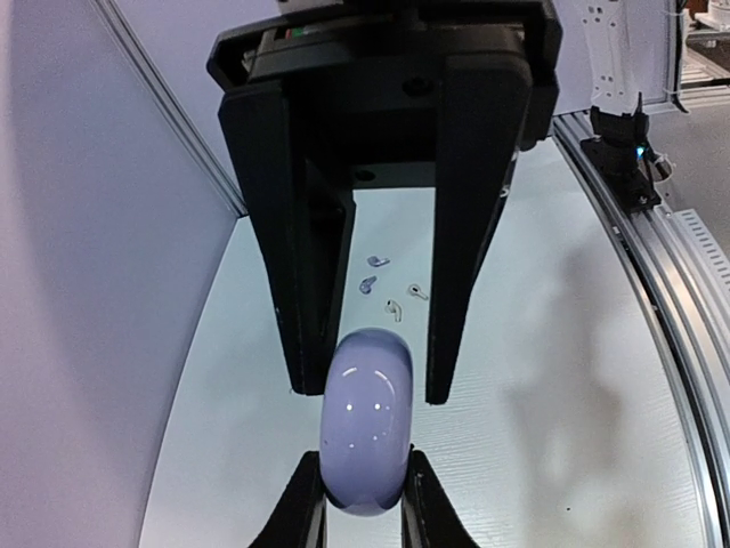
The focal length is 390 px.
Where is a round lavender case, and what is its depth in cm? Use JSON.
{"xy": [368, 393], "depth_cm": 8.0}
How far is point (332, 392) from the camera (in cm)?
8.3
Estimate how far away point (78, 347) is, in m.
0.433
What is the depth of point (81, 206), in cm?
48.2
